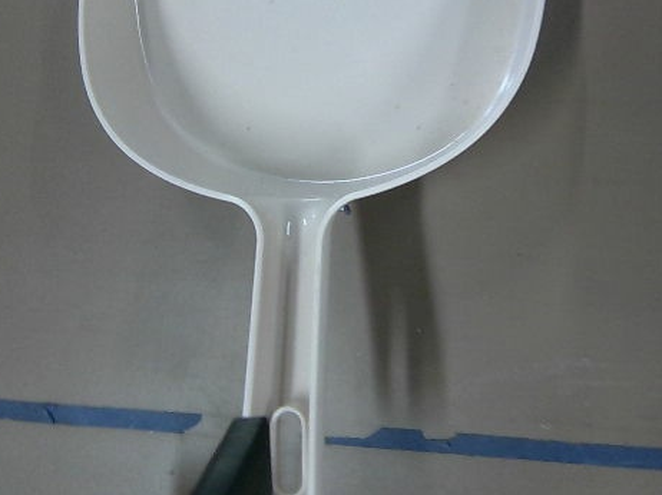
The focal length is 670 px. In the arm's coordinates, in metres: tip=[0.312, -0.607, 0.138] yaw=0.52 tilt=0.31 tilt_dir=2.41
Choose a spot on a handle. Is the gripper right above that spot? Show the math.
Handle: at (285, 325)
Spot straight below the gripper: (477, 372)
Error right in the picture ≈ -0.072 m
Error up in the picture ≈ 0.023 m
Picture right, in the arm's axes = (cos(yaw), sin(yaw)) = (cos(0.52), sin(0.52)) = (0.868, 0.497)
Picture up, in the arm's axes = (-sin(yaw), cos(yaw)) = (-0.497, 0.868)
Move = error right × picture right + error up × picture up = -0.072 × (0.868, 0.497) + 0.023 × (-0.497, 0.868) = (-0.074, -0.016) m
Target = tip + move = (0.312, -0.607) + (-0.074, -0.016) = (0.238, -0.623) m
Distance to move = √((-0.074)² + (-0.016)²) = 0.076 m
Lined up (within 0.02 m)? 0.076 ≥ 0.02, so no
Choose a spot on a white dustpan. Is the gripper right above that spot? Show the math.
White dustpan: at (288, 59)
Spot straight below the gripper: (477, 372)
Error right in the picture ≈ -0.086 m
Error up in the picture ≈ 0.150 m
Picture right, in the arm's axes = (cos(yaw), sin(yaw)) = (cos(0.52), sin(0.52)) = (0.868, 0.497)
Picture up, in the arm's axes = (-sin(yaw), cos(yaw)) = (-0.497, 0.868)
Move = error right × picture right + error up × picture up = -0.086 × (0.868, 0.497) + 0.150 × (-0.497, 0.868) = (-0.149, 0.087) m
Target = tip + move = (0.312, -0.607) + (-0.149, 0.087) = (0.163, -0.520) m
Distance to move = √((-0.149)² + 0.087²) = 0.173 m
Lined up (within 0.02 m)? 0.173 ≥ 0.02, so no
